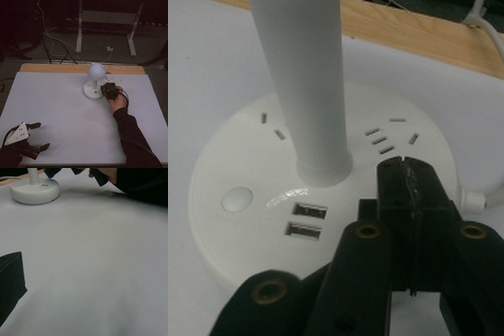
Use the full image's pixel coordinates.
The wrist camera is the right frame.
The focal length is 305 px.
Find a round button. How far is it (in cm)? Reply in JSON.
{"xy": [235, 201], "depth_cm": 12.2}
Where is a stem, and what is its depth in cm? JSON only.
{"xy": [303, 84], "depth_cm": 8.9}
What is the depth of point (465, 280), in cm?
6.3
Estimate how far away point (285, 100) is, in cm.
9.6
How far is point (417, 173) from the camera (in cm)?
9.6
